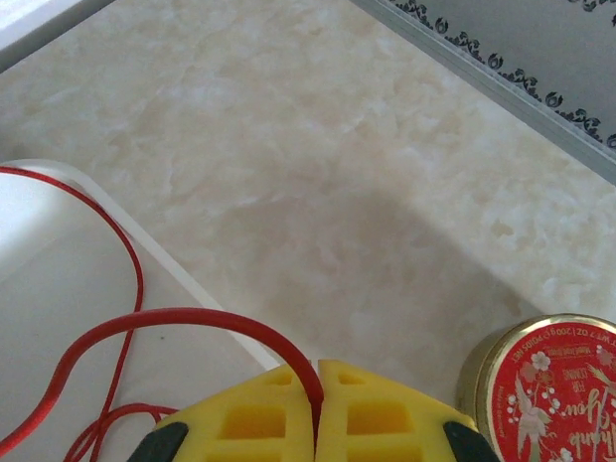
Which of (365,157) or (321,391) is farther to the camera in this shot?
(365,157)

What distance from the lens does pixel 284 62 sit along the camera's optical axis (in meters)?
0.299

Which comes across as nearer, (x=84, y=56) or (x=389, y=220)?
(x=389, y=220)

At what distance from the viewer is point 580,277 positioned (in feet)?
0.783

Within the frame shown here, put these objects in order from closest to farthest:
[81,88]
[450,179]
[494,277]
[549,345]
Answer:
1. [549,345]
2. [494,277]
3. [450,179]
4. [81,88]

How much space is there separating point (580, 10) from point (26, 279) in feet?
1.327

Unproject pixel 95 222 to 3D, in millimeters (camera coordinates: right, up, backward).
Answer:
(-126, 5, -231)

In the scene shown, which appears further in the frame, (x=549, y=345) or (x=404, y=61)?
(x=404, y=61)

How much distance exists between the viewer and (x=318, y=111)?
11.14 inches

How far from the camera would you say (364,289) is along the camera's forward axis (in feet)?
0.778

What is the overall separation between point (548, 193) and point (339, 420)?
0.838 feet

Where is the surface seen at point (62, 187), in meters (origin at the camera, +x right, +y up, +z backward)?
(-0.130, 0.023, -0.206)

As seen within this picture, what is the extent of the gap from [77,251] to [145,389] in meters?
0.094

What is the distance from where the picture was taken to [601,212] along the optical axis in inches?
10.00

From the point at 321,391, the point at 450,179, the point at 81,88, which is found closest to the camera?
the point at 321,391

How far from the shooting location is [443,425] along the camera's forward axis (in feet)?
0.204

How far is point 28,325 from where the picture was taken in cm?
22.6

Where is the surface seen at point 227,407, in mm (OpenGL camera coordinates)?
(-14, -31, -68)

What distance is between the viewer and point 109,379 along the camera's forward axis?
0.710 ft

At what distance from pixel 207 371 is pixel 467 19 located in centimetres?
34.6

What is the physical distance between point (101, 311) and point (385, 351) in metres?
0.168

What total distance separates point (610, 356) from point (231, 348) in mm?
192

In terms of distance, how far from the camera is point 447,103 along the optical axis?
285 millimetres
